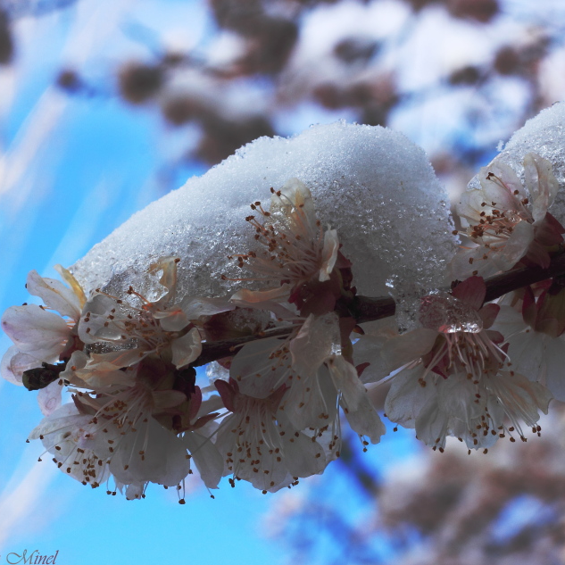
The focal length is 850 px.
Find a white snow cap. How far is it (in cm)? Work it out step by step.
Location: (344, 197)
Endpoints: (73, 267), (443, 195)
Size in pixels = √((443 − 73)² + (267 − 195)²) = 377 px
True size ≈ 5.7 cm
Distance = focal length × true size ÷ size in pixels = 850 × 5.7 ÷ 377 = 12.9 cm
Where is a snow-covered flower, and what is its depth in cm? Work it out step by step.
Location: (136, 431)
Endpoints: (32, 438), (207, 426)
Size in pixels = √((207 − 32)² + (438 − 426)²) = 175 px
True size ≈ 2.6 cm
Distance = focal length × true size ÷ size in pixels = 850 × 2.6 ÷ 175 = 12.6 cm
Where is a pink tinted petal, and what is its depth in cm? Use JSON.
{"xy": [314, 343], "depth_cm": 11.2}
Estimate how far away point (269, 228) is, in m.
0.12
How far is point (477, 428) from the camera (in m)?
0.13
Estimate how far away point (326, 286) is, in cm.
11.8
